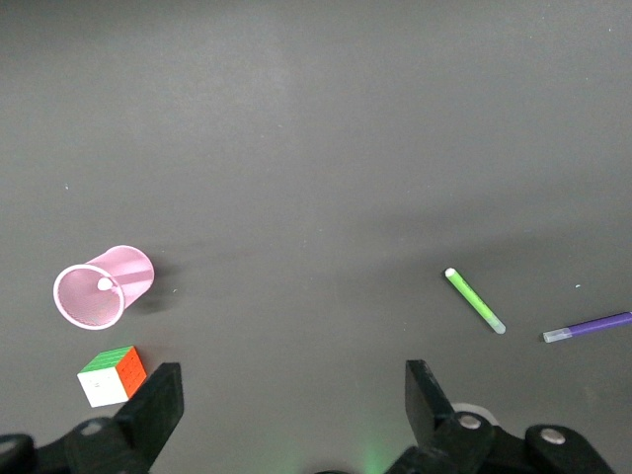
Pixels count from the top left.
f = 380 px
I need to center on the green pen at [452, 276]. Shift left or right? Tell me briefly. right
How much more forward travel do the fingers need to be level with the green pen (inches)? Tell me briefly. 15.1 inches in the pointing direction.
